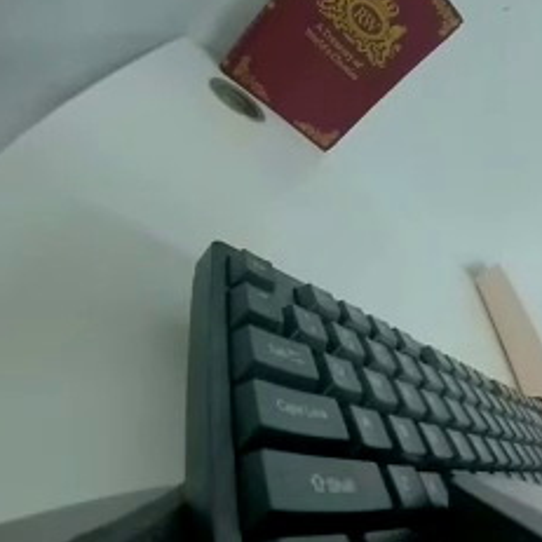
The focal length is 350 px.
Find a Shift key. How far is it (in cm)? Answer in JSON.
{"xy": [289, 491], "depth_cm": 8.2}
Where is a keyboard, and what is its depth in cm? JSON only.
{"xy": [332, 432], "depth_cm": 10.1}
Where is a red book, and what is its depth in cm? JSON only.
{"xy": [357, 15], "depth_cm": 30.0}
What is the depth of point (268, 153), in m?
0.301
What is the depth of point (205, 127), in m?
0.247
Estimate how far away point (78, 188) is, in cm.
13.9
